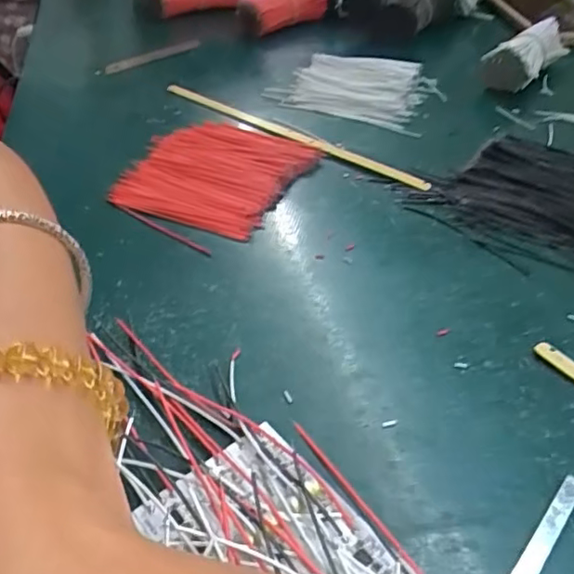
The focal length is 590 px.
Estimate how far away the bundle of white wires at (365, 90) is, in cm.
40.2
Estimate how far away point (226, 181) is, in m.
0.336
